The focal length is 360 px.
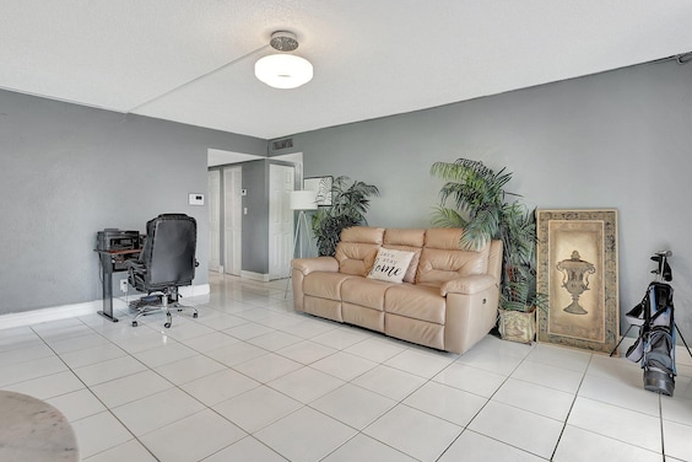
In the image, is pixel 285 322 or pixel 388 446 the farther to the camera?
pixel 285 322

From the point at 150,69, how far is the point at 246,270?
14.0 ft

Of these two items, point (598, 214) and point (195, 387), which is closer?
point (195, 387)

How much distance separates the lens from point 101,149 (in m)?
4.37

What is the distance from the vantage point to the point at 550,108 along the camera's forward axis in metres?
3.62

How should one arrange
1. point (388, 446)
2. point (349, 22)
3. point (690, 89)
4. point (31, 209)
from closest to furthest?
point (388, 446) → point (349, 22) → point (690, 89) → point (31, 209)

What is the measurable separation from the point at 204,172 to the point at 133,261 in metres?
1.95

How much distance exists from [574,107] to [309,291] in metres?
3.27

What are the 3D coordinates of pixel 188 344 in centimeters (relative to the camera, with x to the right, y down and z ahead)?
(-147, 105, 333)

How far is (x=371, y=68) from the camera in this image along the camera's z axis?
10.5 feet

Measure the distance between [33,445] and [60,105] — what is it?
188 inches

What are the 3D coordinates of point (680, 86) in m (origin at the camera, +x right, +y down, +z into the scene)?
(2.75, -1.19, 3.03)

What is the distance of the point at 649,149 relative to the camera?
3.16m

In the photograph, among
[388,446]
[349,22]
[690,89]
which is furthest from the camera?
[690,89]

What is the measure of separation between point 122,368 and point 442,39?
354cm

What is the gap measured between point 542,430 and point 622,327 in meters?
1.83

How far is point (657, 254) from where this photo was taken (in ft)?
10.1

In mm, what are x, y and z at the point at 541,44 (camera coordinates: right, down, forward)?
(1512, -1444, 2797)

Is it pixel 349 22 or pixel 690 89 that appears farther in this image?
pixel 690 89

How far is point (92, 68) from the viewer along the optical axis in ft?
10.2

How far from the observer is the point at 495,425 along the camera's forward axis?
7.07 ft

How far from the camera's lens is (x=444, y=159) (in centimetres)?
431

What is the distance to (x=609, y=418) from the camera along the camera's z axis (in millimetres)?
2275
